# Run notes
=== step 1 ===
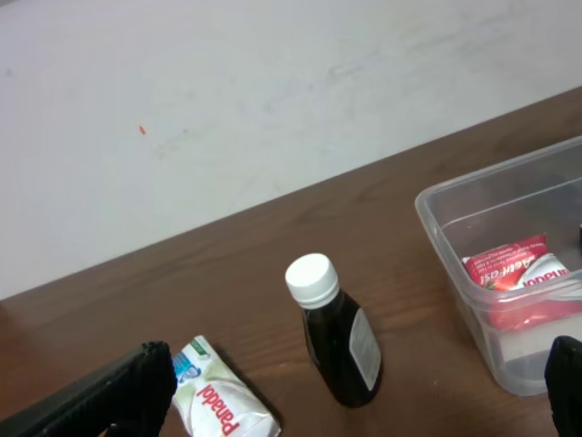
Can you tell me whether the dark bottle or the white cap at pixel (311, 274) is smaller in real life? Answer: The white cap
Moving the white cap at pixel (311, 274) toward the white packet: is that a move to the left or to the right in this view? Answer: Left
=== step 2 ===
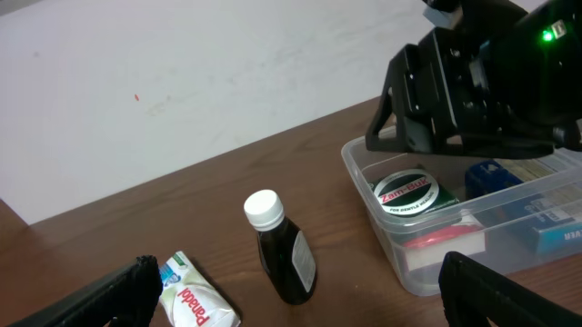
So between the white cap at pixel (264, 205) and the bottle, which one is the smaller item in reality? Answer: The white cap
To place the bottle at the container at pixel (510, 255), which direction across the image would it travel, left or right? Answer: Right
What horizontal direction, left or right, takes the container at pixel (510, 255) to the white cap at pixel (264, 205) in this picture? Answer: Left
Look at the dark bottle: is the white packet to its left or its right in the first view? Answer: Left
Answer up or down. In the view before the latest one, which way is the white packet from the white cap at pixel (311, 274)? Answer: Down
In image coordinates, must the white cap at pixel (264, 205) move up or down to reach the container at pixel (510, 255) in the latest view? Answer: Down
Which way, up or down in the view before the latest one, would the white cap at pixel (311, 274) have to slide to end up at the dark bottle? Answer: Down
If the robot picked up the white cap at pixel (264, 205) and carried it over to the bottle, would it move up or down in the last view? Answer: Down
